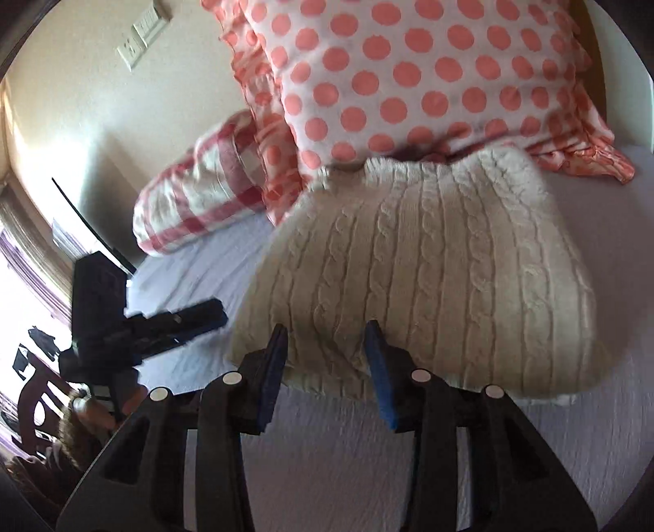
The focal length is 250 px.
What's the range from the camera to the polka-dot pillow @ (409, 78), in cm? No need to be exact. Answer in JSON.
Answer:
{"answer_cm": 19}
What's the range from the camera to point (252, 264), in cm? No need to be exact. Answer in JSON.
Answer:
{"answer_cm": 29}
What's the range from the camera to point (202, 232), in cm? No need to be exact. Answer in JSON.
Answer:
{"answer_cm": 41}
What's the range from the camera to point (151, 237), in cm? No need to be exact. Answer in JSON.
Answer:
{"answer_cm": 43}
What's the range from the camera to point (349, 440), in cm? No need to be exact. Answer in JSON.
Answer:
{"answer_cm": 13}
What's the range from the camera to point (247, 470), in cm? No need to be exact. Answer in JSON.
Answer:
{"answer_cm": 13}
